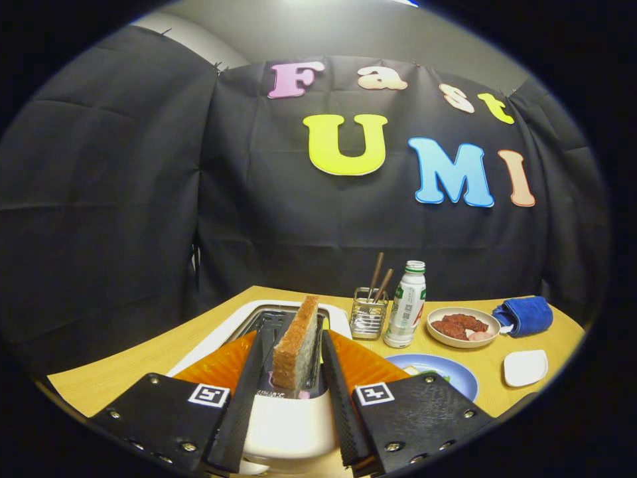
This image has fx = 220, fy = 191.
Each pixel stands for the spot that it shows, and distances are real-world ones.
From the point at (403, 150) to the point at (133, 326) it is 122.2cm.
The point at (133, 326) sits 49.1cm from the camera.
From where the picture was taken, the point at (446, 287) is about 69.2cm away.
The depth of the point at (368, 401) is 5.4cm.
